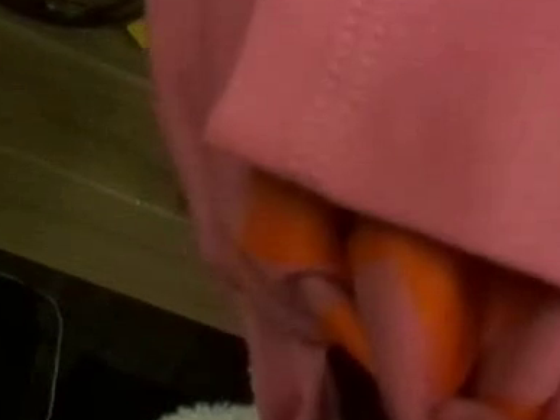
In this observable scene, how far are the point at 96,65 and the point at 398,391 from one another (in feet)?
2.904

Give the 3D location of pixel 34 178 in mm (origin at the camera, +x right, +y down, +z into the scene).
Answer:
(-260, -32, 1117)

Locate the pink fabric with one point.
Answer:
(552, 36)

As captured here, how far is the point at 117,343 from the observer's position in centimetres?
270.1

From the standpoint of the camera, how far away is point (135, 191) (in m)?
1.114

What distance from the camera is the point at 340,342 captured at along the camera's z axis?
0.150 m

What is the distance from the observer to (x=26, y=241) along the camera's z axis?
3.931 feet

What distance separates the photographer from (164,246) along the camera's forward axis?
1175mm

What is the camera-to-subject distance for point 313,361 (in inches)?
6.13

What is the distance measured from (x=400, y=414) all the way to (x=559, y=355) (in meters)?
0.022

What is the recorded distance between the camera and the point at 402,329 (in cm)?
14.1

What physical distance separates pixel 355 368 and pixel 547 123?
0.045m

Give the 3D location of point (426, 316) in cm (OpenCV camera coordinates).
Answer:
(1.9, 1.4, 14.1)

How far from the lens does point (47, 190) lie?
3.695 feet
